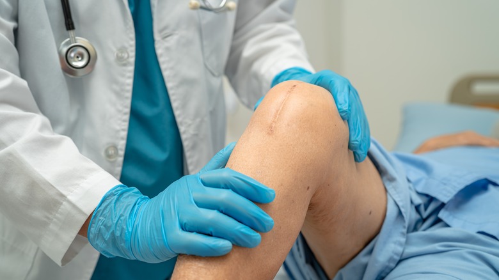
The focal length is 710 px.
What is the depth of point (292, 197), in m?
0.732
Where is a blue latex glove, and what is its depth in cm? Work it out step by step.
Location: (183, 217)
Edge pixels: (87, 234), (273, 199)
Size in pixels = sqrt((273 - 87)^2 + (234 - 199)^2) = 189 px
Actual size ≈ 18.9 cm
Distance from the camera = focal length * actual size / size in pixels = 710 * 18.9 / 189 = 71.0 cm
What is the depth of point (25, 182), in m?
0.777
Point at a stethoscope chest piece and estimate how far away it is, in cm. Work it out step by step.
Location: (77, 56)
Edge pixels: (68, 38), (85, 74)
Size in pixels = sqrt((85 - 68)^2 + (74 - 38)^2) = 40 px
Actual size ≈ 4.9 cm
Distance from the camera = focal length * actual size / size in pixels = 710 * 4.9 / 40 = 87.0 cm
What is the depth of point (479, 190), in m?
0.935
